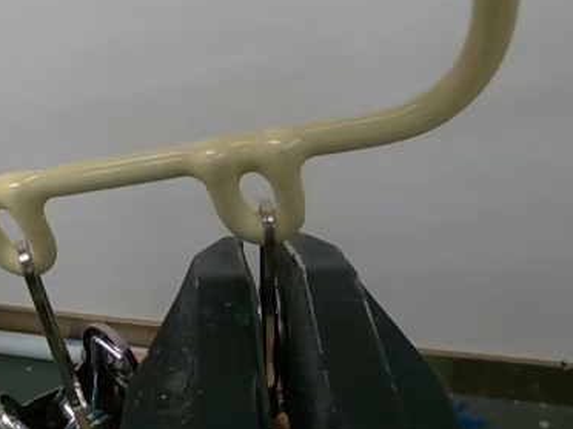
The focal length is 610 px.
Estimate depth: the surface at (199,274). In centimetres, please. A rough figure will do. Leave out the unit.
8

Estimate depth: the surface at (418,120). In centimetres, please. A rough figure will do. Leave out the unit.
9

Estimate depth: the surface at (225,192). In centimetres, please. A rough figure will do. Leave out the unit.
10

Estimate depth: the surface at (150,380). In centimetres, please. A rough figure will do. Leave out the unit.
7

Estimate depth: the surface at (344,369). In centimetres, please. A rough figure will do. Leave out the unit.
7

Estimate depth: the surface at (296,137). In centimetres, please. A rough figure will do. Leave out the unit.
10

